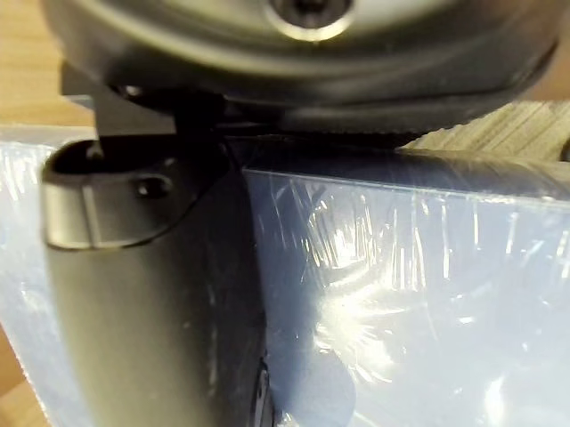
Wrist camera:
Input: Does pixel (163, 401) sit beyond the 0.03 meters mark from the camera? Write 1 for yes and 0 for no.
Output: 1
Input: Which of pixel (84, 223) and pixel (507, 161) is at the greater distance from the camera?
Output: Pixel (507, 161).
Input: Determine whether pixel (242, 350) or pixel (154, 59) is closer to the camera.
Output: Pixel (154, 59).
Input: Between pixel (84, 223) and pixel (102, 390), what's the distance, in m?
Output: Around 0.032 meters.
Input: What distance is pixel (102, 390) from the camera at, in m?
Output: Around 0.048 meters.
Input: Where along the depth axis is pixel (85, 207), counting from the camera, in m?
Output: Around 0.040 meters.
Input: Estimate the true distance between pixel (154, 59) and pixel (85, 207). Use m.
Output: Around 0.024 meters.
